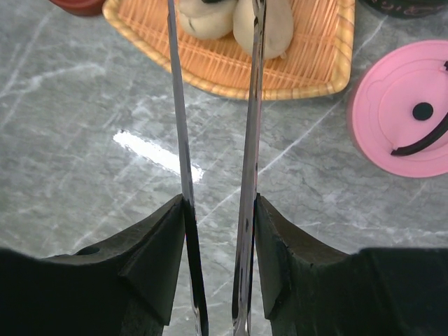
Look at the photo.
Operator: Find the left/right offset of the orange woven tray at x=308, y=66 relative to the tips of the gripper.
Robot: Looks like 7.6 cm to the right.
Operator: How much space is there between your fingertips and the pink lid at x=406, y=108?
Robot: I estimate 20.8 cm.
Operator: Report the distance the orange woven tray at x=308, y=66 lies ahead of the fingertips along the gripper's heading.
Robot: Roughly 14.9 cm.
